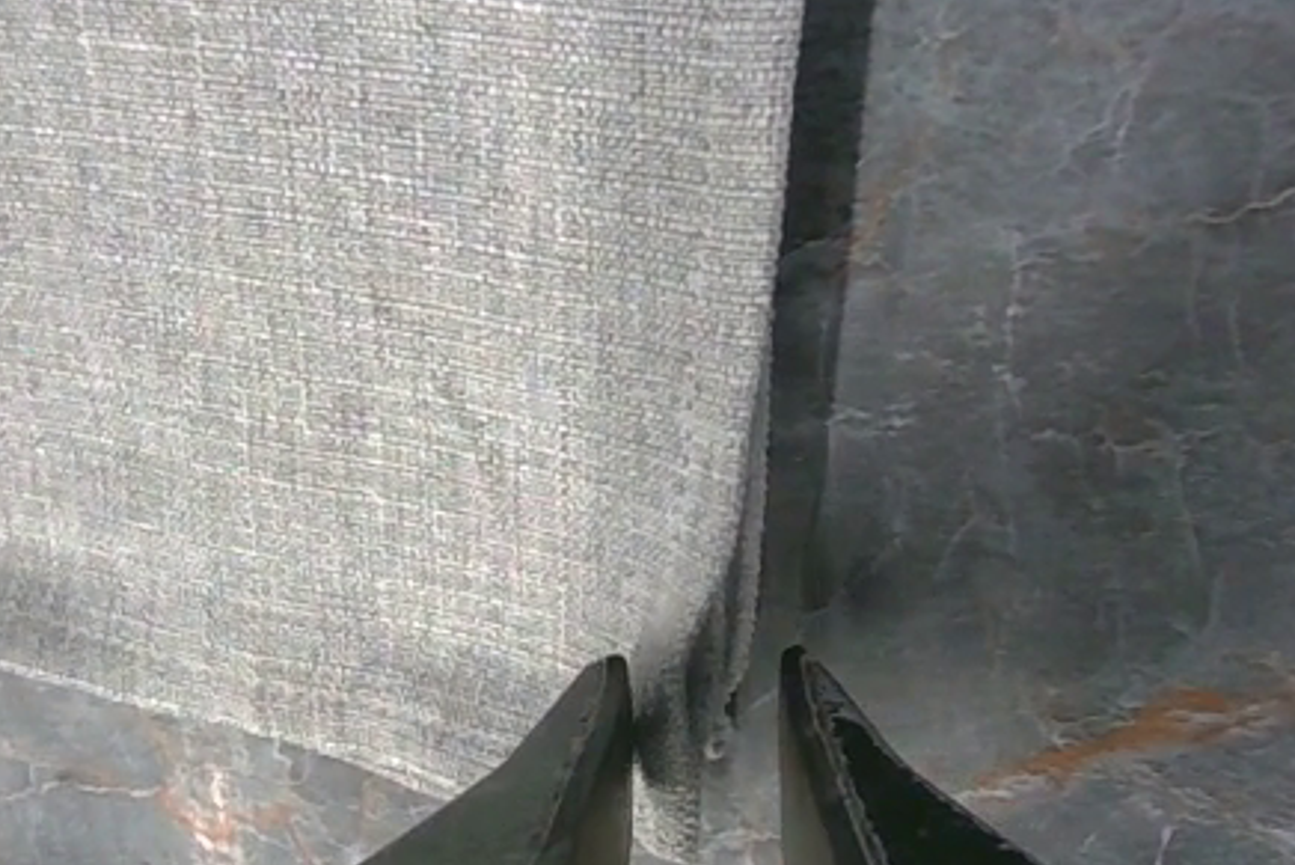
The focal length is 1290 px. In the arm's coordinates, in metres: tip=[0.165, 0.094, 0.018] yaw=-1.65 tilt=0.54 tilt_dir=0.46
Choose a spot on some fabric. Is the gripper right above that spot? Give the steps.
Fabric: pixel (126, 197)
Going straight down, the gripper lands at: (725, 653)
Offset right in the picture ~ -0.078 m
Offset up in the picture ~ 0.050 m
Picture right, in the arm's axes = (cos(yaw), sin(yaw)) = (cos(-1.65), sin(-1.65)) = (-0.079, -0.997)
Picture up, in the arm's axes = (-sin(yaw), cos(yaw)) = (0.997, -0.079)
Move = offset right * picture right + offset up * picture up = -0.078 * (-0.079, -0.997) + 0.050 * (0.997, -0.079) = (0.056, 0.074) m
Goal = tip + move = (0.165, 0.094) + (0.056, 0.074) = (0.221, 0.168) m
Length of the move = sqrt(0.056**2 + 0.074**2) = 0.093 m
Lined up (within 0.02 m)? 0.093 >= 0.02, so no
